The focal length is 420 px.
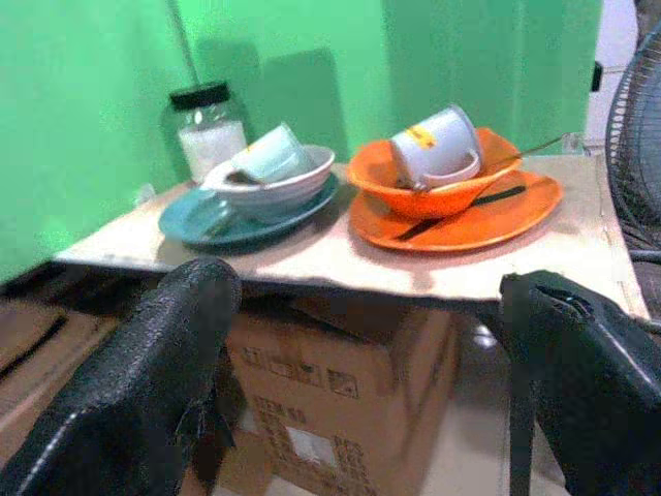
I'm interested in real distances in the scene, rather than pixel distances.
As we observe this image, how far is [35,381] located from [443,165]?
0.647 metres

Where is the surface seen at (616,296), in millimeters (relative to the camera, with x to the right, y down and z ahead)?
(206, 35, 306)

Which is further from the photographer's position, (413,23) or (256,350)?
(256,350)

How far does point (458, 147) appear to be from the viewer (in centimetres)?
42.9

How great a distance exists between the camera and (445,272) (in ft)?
1.218

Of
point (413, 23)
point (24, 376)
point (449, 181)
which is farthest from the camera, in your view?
point (24, 376)

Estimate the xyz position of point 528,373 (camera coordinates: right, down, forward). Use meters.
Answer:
(0.039, 0.025, 0.085)

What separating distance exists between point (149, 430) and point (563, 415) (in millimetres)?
69

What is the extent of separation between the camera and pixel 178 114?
0.643 m

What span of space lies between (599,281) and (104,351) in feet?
1.161

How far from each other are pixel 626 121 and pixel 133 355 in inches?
29.44

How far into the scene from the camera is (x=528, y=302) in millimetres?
87

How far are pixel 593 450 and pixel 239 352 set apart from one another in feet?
2.331

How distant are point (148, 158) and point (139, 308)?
65.7 cm

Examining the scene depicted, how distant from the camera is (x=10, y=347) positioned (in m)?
0.712

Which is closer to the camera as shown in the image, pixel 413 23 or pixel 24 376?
pixel 413 23

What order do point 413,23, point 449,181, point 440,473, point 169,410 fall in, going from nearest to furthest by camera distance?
1. point 169,410
2. point 449,181
3. point 413,23
4. point 440,473

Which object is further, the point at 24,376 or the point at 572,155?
the point at 24,376

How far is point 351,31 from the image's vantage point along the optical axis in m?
0.571

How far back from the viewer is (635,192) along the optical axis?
0.659 meters

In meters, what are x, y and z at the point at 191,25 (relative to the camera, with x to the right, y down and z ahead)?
(-0.230, -0.359, 0.673)

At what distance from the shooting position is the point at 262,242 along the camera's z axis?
18.79 inches

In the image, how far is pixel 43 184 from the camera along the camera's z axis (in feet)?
1.782
